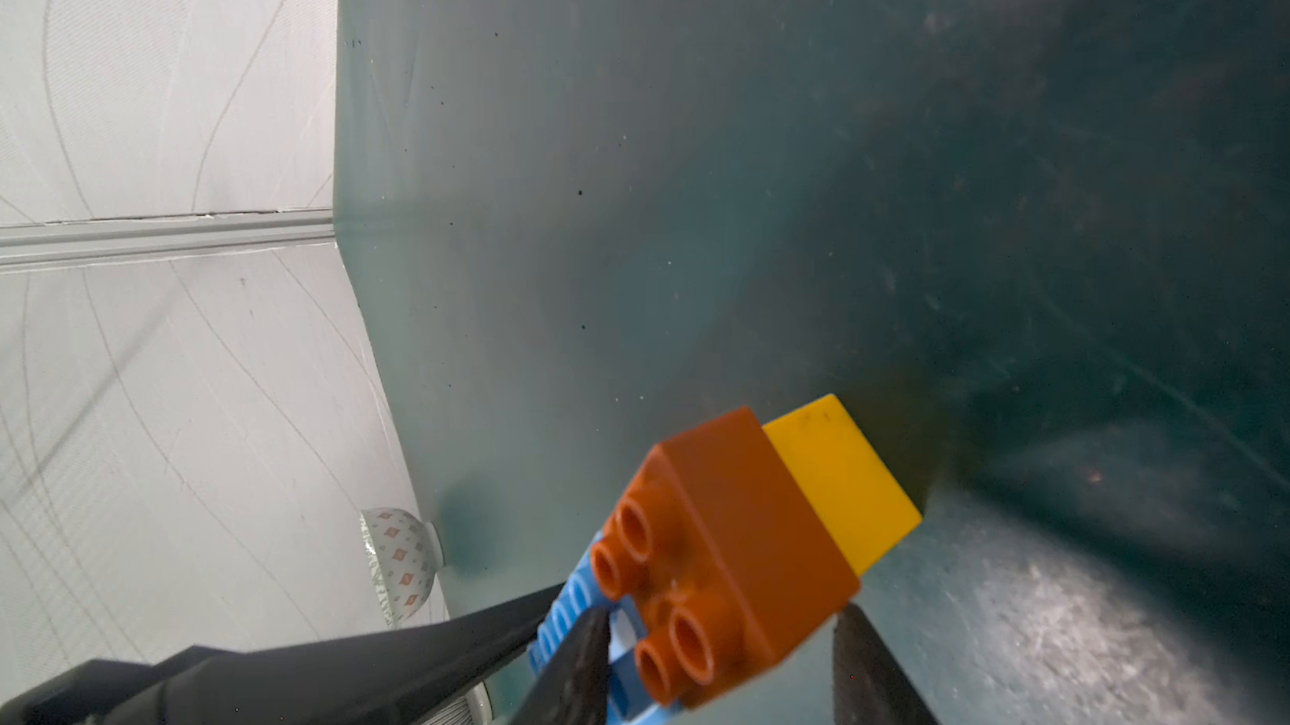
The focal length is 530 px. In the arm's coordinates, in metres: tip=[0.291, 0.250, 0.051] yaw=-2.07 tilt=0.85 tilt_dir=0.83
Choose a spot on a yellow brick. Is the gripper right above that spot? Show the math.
Yellow brick: pixel (855, 496)
Going straight down, the gripper lands at: (707, 642)
Gap right in the image: about 0.008 m
Gap up in the image: about 0.019 m
Image right, in the arm's axes = (cos(yaw), sin(yaw)) = (cos(-2.07), sin(-2.07)) = (-0.479, -0.878)
Image up, in the arm's axes = (-sin(yaw), cos(yaw)) = (0.878, -0.479)
Move = gap right * image right + gap up * image up = 0.008 * (-0.479, -0.878) + 0.019 * (0.878, -0.479) = (0.013, -0.016) m
Target = tip + move = (0.291, 0.250) + (0.013, -0.016) = (0.304, 0.234) m
Distance to move = sqrt(0.013^2 + (-0.016)^2) = 0.021 m
Lined up (within 0.02 m)? 0.021 >= 0.02, so no
